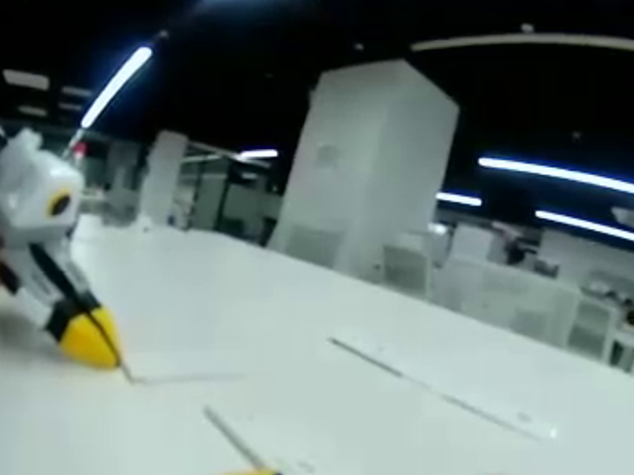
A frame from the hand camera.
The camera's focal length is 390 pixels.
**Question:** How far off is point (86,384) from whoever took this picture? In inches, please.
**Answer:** 8.3in

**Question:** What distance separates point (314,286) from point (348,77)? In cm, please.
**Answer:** 313.6cm

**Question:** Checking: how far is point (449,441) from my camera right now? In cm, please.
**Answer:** 23.3cm

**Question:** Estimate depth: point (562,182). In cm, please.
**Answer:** 390.1cm

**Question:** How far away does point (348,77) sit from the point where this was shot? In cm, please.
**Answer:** 344.8cm

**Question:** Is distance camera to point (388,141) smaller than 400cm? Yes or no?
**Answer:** yes

